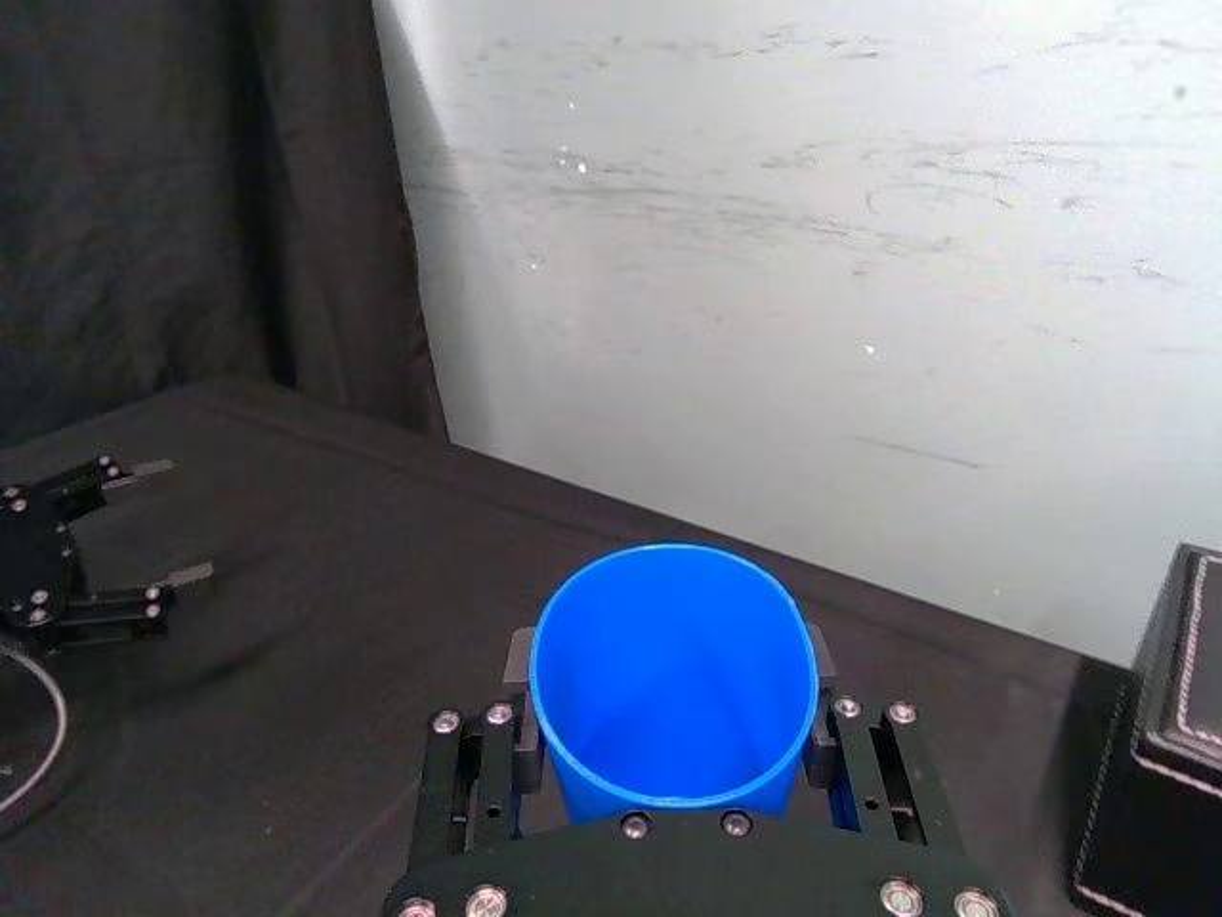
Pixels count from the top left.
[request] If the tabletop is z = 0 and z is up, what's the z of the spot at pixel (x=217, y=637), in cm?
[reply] 0.0 cm.
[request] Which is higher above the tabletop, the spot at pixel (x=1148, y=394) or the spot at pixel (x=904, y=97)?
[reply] The spot at pixel (x=904, y=97).
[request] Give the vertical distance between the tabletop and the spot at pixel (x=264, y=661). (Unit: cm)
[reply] 0.0 cm.
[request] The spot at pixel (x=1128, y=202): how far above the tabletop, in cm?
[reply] 18.0 cm.
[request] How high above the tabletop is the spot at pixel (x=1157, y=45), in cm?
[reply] 27.3 cm.
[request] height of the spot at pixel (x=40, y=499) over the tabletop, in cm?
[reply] 12.2 cm.
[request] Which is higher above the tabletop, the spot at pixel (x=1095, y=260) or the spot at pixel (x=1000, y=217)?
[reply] The spot at pixel (x=1000, y=217).
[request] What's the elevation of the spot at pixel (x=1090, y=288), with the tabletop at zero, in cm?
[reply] 11.9 cm.
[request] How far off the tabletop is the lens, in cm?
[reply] 30.1 cm.
